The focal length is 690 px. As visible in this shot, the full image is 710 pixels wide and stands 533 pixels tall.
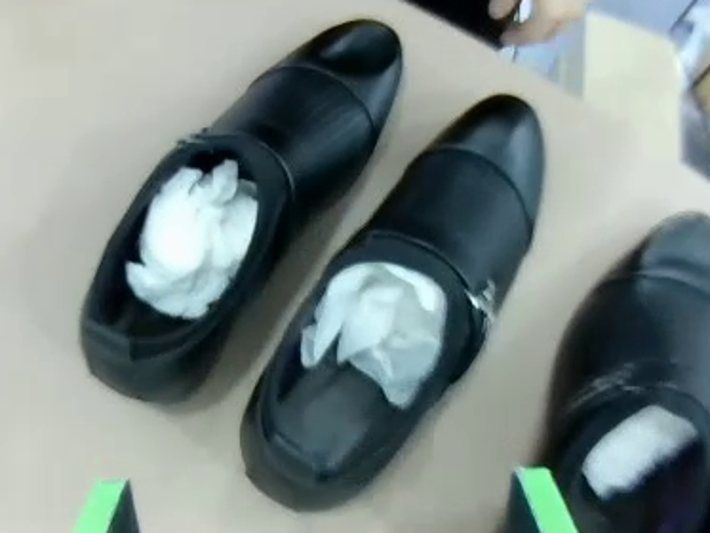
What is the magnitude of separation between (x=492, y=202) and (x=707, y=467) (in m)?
0.174

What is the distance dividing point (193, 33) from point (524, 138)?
229mm

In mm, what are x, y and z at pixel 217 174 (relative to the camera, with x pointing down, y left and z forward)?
(-46, 68, 338)

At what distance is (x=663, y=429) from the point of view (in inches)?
12.46

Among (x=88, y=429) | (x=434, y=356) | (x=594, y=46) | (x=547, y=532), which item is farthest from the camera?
(x=594, y=46)

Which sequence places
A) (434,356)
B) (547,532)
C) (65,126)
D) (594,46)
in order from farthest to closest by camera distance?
(594,46) → (65,126) → (434,356) → (547,532)

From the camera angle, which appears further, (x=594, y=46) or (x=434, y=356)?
(x=594, y=46)

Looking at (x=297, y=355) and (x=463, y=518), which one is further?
(x=463, y=518)

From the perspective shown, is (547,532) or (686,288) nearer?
(547,532)

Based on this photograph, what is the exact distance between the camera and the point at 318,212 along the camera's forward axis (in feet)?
1.229

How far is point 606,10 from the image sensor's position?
1.547m

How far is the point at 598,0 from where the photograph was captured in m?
1.553

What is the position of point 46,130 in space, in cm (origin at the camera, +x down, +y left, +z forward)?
(-9.0, 19.9, 41.3)

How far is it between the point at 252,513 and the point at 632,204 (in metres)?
0.303

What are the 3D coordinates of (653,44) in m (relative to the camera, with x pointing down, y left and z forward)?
(-0.485, -0.655, 1.365)

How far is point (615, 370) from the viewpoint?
32.5cm

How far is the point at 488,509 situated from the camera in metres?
0.363

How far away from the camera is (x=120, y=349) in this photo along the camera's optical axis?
0.285 meters

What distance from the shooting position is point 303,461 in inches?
10.90

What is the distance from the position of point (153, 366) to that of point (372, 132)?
18.3 centimetres

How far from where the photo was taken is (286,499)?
29.6 centimetres

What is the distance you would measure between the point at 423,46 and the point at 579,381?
0.245 meters

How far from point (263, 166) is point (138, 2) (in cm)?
22.4
